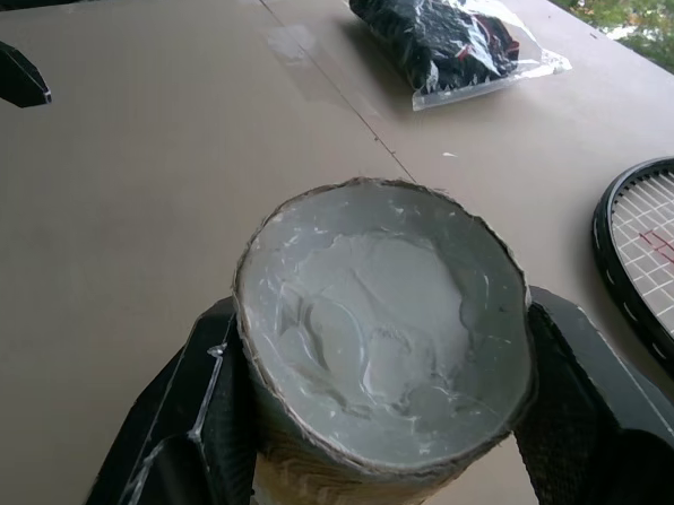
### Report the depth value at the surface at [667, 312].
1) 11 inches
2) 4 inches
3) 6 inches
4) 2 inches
1

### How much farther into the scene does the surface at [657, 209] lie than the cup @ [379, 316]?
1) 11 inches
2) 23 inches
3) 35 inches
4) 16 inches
1

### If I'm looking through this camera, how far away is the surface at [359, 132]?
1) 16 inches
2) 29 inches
1

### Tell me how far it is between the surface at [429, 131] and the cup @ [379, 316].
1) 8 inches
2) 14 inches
2

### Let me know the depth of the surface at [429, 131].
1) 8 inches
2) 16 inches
2

